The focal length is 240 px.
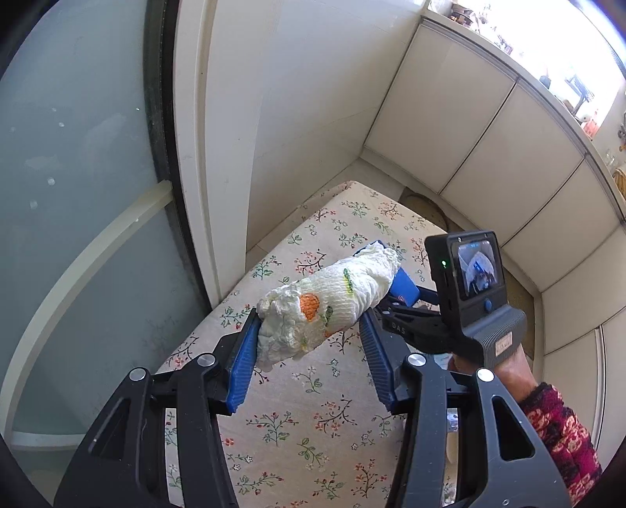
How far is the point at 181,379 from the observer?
0.06 metres

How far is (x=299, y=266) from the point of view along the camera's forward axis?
1.141 ft

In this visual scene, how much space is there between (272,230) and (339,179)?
406 millimetres

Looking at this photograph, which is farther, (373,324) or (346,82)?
(346,82)

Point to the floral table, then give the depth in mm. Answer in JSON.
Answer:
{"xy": [313, 438], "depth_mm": 223}

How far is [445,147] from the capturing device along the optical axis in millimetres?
771

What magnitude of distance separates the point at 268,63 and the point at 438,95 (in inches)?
28.58

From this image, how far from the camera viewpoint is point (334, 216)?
0.42 meters

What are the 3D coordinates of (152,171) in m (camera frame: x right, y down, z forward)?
(-0.101, -0.053, 0.121)

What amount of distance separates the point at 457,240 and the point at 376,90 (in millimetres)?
746

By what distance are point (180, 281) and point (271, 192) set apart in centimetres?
35.2

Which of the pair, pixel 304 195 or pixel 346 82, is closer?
pixel 346 82

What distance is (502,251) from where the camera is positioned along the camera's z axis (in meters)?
0.88

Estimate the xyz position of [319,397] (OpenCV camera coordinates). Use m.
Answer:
(0.008, 0.171, 0.254)

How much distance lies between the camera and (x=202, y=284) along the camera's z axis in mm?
249

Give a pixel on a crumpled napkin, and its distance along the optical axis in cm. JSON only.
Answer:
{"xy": [329, 305], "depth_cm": 10.3}

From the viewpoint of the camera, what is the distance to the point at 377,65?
0.52 meters

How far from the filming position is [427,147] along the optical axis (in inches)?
32.26

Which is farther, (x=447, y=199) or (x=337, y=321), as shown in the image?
(x=447, y=199)
